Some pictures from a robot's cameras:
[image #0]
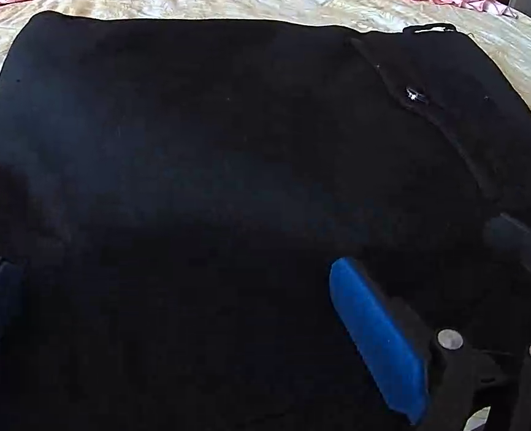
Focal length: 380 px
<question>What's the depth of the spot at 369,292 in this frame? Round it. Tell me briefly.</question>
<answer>Its depth is about 10 cm.</answer>
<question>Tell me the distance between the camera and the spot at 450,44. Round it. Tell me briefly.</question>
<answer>About 24 cm from the camera.</answer>
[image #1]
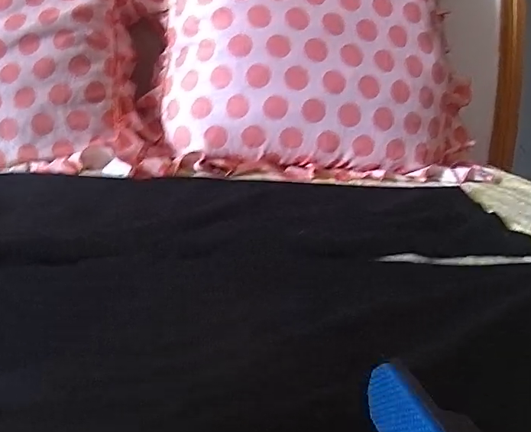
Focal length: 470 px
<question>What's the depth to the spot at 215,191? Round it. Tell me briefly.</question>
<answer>The camera is 45 cm from the spot at 215,191.</answer>
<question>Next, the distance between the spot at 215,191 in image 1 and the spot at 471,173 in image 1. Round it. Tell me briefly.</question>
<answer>About 35 cm, straight-line.</answer>
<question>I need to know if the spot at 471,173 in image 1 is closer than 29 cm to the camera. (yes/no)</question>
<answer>no</answer>
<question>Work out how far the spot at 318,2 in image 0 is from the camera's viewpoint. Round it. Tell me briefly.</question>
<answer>It's roughly 37 cm from the lens.</answer>
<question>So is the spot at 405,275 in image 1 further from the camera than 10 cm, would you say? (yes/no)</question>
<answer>yes</answer>
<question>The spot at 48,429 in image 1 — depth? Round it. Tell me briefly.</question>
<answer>Around 15 cm.</answer>
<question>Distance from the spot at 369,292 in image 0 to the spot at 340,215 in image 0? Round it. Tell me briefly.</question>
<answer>Roughly 4 cm.</answer>
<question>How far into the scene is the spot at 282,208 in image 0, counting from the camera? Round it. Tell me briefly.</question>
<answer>13 cm, roughly.</answer>
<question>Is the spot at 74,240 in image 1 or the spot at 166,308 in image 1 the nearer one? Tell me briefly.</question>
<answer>The closer one is the spot at 166,308 in image 1.</answer>
